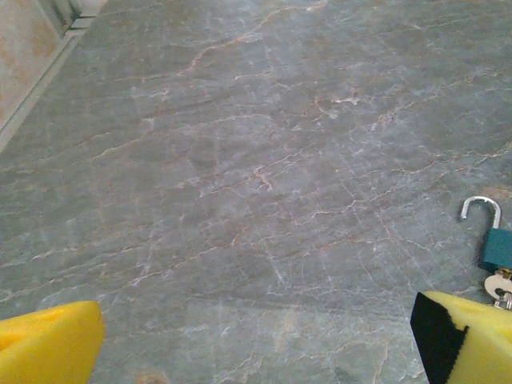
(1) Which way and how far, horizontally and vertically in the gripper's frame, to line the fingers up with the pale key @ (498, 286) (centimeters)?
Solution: Right 13.1cm, down 4.7cm
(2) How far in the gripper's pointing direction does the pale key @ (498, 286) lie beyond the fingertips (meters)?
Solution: 0.062m
